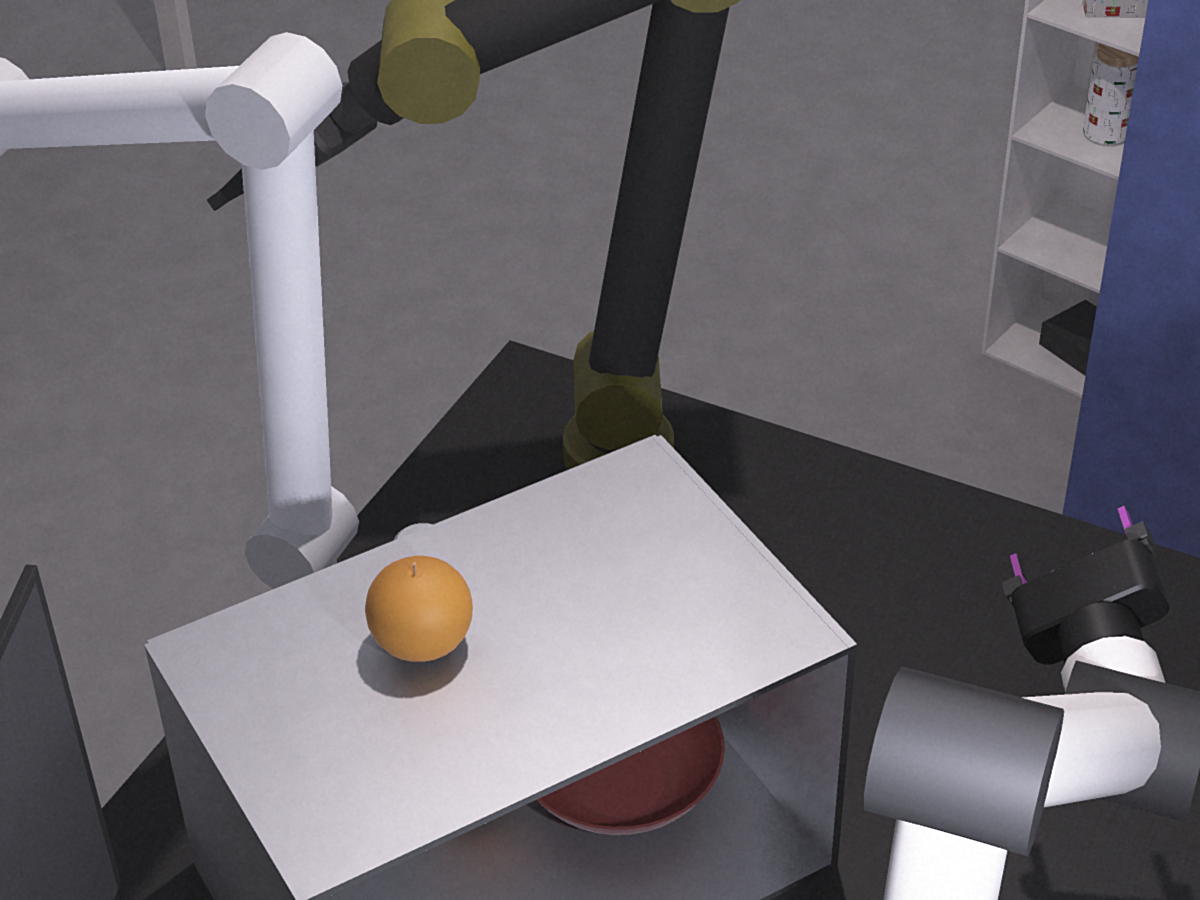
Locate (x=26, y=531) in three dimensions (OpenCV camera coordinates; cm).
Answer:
(-87.1, 12.4, 331.1)

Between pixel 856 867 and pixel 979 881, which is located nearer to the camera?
pixel 979 881

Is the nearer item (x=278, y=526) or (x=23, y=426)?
(x=278, y=526)

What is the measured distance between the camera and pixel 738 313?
368.0cm

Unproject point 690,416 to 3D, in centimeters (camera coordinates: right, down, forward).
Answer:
(9.7, -3.6, 234.6)

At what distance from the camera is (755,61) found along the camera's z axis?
14.043 feet

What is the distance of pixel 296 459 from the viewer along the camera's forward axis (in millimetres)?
1839

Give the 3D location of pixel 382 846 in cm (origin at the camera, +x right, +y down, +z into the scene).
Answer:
(-15.6, 28.5, 156.9)

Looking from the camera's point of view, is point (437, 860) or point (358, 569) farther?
point (437, 860)

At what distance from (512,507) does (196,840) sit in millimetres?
390

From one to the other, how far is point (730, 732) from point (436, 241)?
2.01 m

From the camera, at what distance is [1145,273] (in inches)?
106.27

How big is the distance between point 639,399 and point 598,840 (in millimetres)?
479

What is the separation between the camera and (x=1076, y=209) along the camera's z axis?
351.8cm

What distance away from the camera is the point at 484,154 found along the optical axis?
4.05 m

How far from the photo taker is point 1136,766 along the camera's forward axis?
1.52 m

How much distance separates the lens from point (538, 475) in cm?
227.9

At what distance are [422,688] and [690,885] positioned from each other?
0.34 meters

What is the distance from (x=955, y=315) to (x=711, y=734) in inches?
73.05

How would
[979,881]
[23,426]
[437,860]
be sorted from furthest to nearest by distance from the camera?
[23,426] > [437,860] > [979,881]

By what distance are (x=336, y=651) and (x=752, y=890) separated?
0.43 metres

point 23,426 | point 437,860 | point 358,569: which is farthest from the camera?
point 23,426

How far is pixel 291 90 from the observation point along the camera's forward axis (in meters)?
1.59
